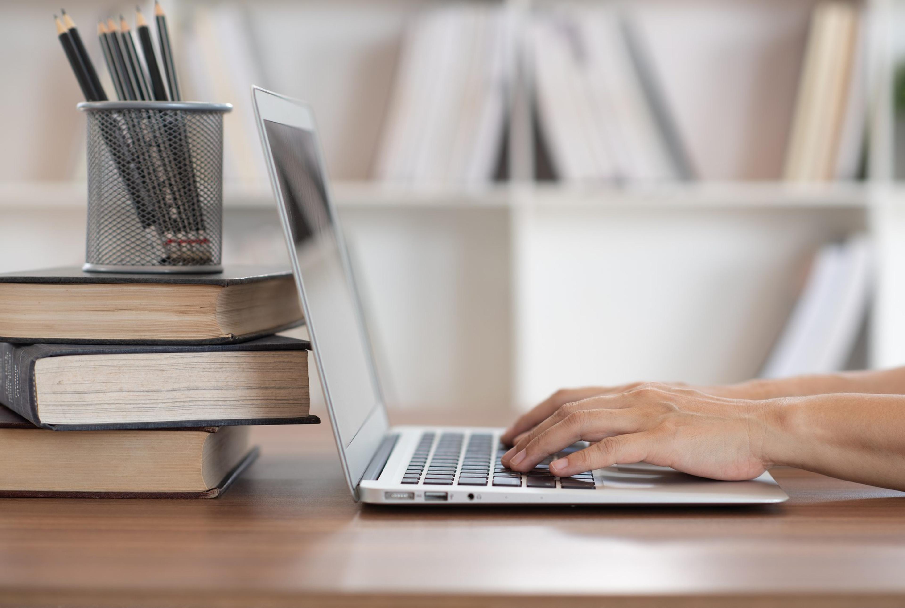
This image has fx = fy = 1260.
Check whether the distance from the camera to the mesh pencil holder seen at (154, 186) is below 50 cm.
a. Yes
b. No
b. No
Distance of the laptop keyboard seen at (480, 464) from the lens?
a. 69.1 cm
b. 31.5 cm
a. 69.1 cm
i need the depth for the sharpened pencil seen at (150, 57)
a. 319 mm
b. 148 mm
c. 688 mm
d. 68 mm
c. 688 mm
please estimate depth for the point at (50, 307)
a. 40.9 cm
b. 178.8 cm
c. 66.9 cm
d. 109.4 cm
c. 66.9 cm
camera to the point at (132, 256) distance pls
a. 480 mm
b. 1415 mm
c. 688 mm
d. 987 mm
c. 688 mm
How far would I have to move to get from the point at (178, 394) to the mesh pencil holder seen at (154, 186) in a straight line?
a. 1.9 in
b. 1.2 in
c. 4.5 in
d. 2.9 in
c. 4.5 in
